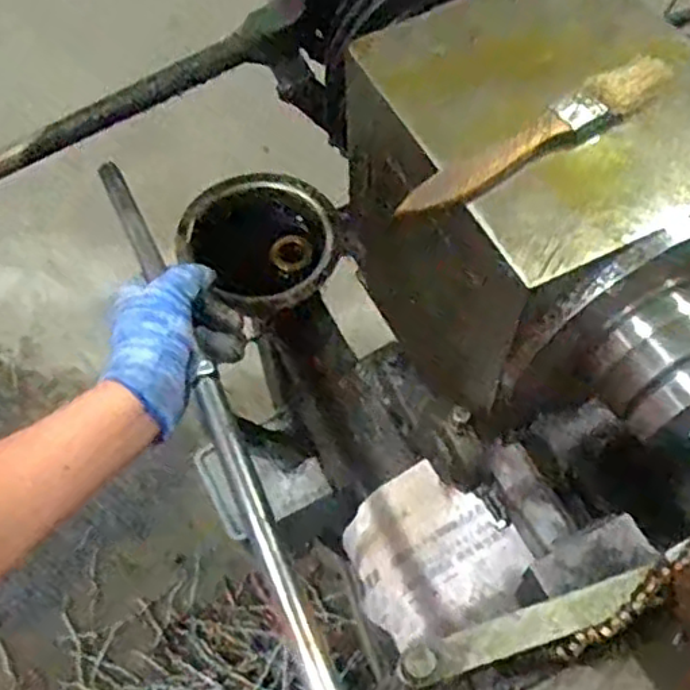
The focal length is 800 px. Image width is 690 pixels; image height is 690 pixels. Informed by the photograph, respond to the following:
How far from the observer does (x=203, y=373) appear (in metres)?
0.490

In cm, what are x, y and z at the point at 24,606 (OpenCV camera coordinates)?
(-50.6, 41.4, 125.7)

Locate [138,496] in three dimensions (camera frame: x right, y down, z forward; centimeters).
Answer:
(-33.9, 24.8, 130.5)

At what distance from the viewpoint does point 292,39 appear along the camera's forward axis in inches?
21.36

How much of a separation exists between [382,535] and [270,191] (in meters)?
0.295

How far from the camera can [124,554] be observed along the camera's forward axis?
1299 millimetres

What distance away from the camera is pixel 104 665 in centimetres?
123.2

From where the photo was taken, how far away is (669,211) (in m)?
0.354

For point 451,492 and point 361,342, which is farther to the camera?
point 361,342

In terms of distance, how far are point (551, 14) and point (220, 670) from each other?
105.8 cm

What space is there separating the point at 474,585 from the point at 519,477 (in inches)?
4.63

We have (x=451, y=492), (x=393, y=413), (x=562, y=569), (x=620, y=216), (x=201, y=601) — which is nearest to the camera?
(x=620, y=216)

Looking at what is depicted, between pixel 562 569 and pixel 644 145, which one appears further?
pixel 562 569

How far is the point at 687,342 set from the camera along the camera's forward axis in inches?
14.74

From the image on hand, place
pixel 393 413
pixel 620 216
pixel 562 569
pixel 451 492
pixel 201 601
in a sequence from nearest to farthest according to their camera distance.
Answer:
pixel 620 216 < pixel 562 569 < pixel 451 492 < pixel 393 413 < pixel 201 601

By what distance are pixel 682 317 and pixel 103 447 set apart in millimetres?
315

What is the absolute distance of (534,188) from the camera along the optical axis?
361 mm

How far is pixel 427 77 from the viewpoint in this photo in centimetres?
40.9

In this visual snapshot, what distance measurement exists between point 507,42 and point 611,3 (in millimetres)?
60

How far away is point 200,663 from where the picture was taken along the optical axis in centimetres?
120.8

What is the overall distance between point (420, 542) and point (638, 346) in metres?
0.255

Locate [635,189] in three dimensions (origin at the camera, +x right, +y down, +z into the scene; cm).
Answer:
(13.0, -6.9, 35.9)

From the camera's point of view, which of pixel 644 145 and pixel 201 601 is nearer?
pixel 644 145
